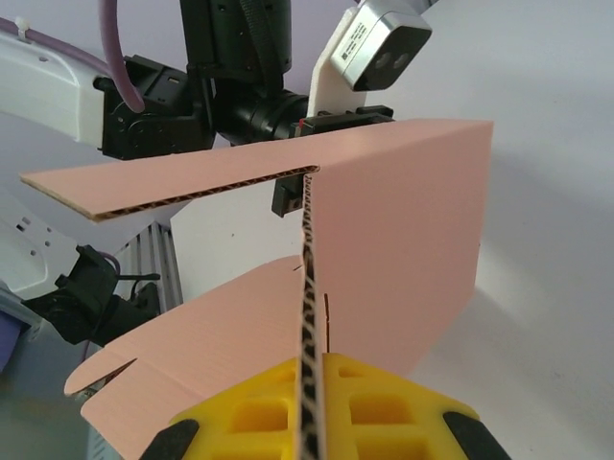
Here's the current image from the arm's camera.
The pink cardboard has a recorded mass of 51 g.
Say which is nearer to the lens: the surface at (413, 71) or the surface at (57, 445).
surface at (57, 445)

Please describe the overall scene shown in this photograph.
A pinkish cardboard piece with folded flaps stands over a pale surface, with its corrugated edge facing the camera between yellow gripper fingers. Behind it, a black and white robotic arm carrying a silver camera-like device reaches toward the cardboard. Further robotic parts and a metal frame are visible on the left.

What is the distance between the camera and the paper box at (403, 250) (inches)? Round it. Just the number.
7

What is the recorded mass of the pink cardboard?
51 g

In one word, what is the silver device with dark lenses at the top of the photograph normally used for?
Imaging

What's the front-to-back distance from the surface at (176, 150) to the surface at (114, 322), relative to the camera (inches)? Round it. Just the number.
8

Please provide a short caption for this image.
Robot grippers handling pink cardboard

